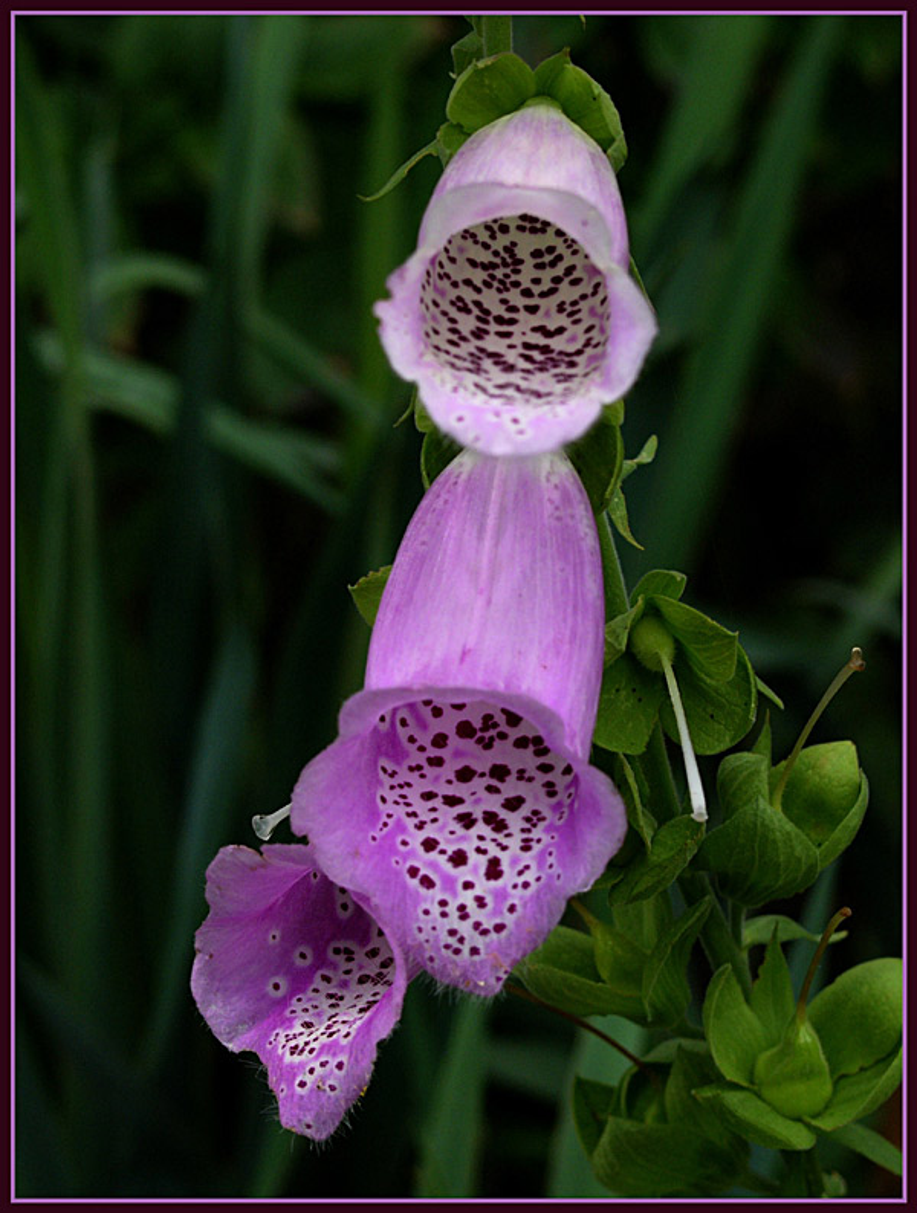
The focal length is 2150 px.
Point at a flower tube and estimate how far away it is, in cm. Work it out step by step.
Position in the image: (476, 726)
Opposite edges: (439, 978), (517, 460)
Size in the image = sqrt((517 - 439)^2 + (978 - 460)^2) = 524 px
Real size ≈ 4.3 cm
Depth = focal length * real size / size in the image = 2150 * 4.3 / 524 = 17.6 cm
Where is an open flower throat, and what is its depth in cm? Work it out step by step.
Position in the image: (468, 828)
Opposite edges: (462, 703), (480, 981)
Size in the image = sqrt((480 - 462)^2 + (981 - 703)^2) = 279 px
Real size ≈ 2.3 cm
Depth = focal length * real size / size in the image = 2150 * 2.3 / 279 = 17.7 cm
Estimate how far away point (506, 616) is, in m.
0.177
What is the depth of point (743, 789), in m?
0.193
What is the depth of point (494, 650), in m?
0.175
